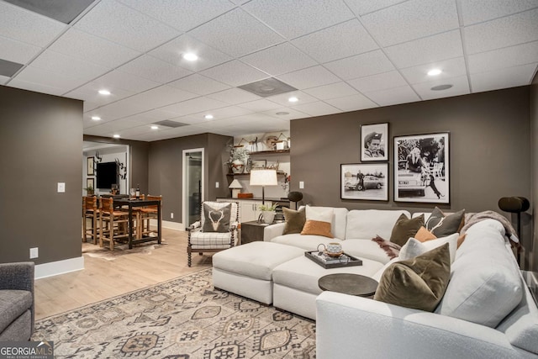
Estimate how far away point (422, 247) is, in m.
1.929
